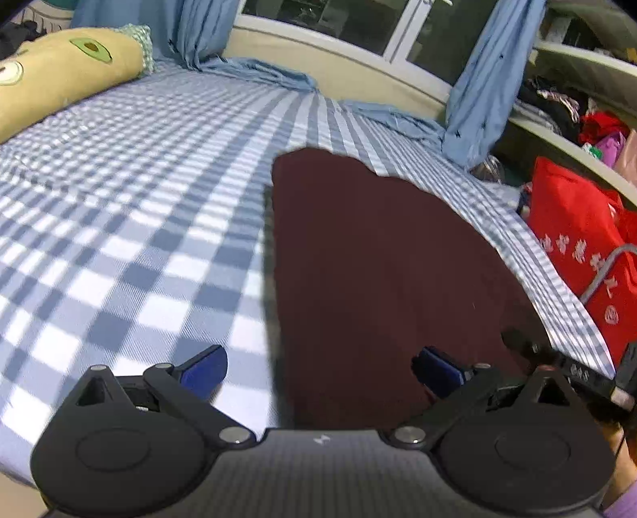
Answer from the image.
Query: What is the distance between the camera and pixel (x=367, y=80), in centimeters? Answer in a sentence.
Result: The distance from the camera to pixel (x=367, y=80) is 127.4 cm.
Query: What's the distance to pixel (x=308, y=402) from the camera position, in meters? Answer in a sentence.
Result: Pixel (x=308, y=402) has a depth from the camera of 0.131 m.
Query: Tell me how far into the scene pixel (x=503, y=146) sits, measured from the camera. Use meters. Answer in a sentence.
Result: Pixel (x=503, y=146) is at a depth of 1.282 m.
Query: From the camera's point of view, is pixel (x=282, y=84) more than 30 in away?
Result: Yes
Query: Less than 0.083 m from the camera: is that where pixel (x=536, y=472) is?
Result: Yes
